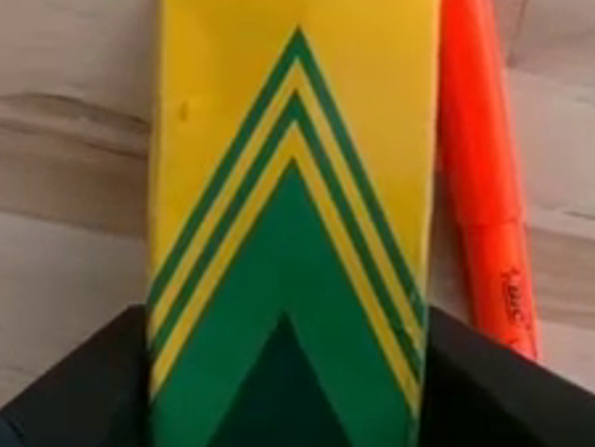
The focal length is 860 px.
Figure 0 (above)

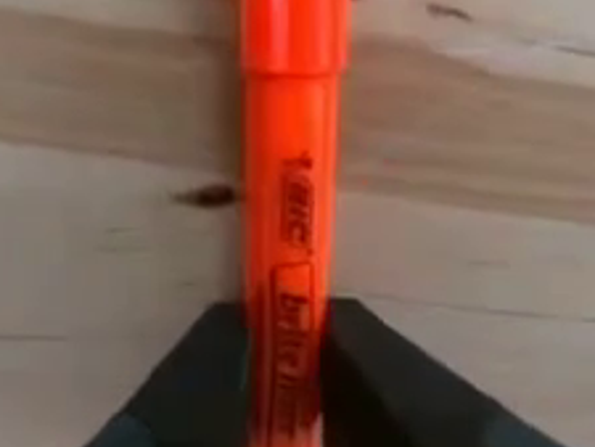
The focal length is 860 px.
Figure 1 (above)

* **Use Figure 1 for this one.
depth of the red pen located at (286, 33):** 0.083 m
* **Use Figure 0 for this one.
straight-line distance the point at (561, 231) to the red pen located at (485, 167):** 0.021 m
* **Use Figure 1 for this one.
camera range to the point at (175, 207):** 0.095 m
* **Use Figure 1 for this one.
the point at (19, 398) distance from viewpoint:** 0.101 m
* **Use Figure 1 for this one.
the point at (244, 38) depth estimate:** 0.085 m
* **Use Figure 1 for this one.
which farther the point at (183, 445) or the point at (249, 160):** the point at (249, 160)
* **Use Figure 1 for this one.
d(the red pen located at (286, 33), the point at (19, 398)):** 0.054 m
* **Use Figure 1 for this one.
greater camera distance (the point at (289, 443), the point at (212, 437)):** the point at (289, 443)
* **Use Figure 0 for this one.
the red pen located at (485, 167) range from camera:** 0.150 m
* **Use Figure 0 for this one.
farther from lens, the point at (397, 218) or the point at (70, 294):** the point at (70, 294)
